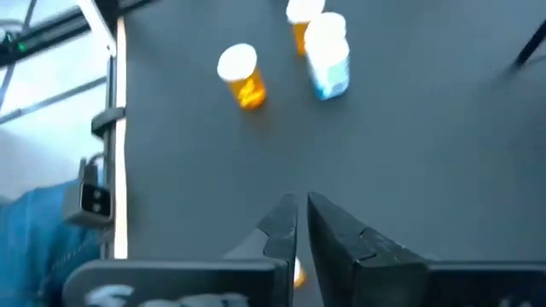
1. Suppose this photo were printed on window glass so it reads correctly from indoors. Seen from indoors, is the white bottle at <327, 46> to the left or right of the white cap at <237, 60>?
right
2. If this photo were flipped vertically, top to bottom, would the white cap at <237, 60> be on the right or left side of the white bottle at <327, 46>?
left
